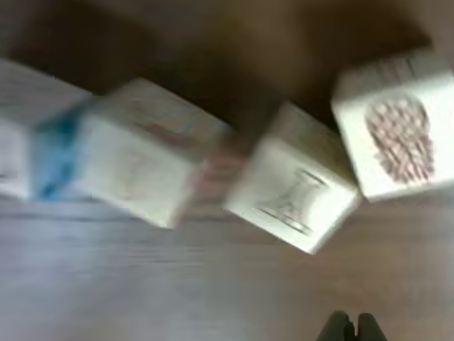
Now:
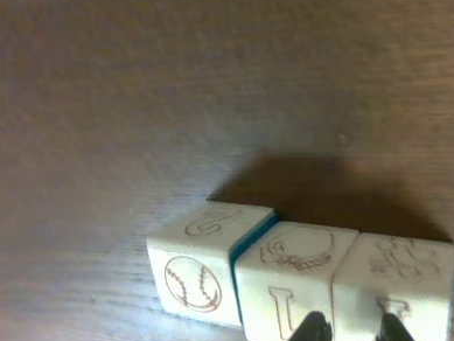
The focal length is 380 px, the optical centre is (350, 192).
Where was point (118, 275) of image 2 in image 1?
out of view
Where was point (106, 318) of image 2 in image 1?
out of view
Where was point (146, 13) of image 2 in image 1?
out of view
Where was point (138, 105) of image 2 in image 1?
out of view
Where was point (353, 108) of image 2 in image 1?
out of view
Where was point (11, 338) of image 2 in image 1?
out of view
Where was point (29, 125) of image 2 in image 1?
out of view
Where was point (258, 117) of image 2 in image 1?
out of view
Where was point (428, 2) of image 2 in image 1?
out of view
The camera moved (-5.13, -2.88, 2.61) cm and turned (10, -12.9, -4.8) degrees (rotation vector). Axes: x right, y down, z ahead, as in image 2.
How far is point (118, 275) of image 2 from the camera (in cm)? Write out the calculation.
Same point in image 1: out of view, so can't triangulate
Estimated depth ≈ 17.6 cm
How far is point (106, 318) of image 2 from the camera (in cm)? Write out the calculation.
Same point in image 1: out of view, so can't triangulate
Estimated depth ≈ 19.1 cm
